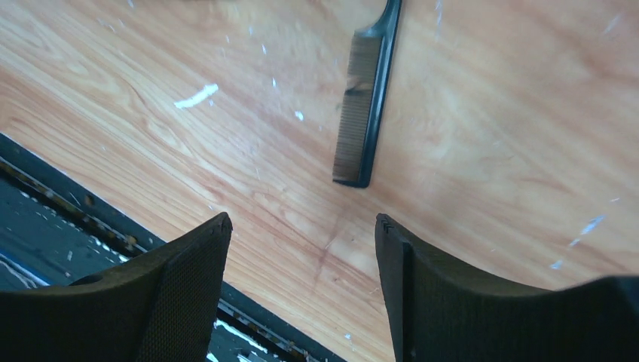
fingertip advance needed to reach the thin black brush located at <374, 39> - 10.6 cm
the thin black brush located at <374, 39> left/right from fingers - right: 4.0 cm
